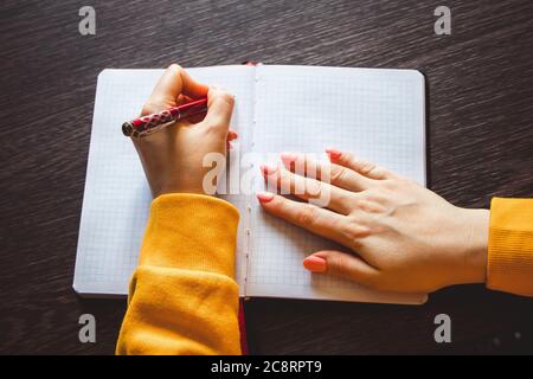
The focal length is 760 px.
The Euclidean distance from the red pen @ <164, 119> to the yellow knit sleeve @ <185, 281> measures 141 mm.
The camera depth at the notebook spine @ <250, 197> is 671 mm.
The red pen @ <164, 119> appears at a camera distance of 643 mm.
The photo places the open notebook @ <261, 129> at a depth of 687 mm.
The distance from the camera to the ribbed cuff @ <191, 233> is 624 mm.
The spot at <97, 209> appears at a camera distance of 677 mm.
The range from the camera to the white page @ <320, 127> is 690 mm.
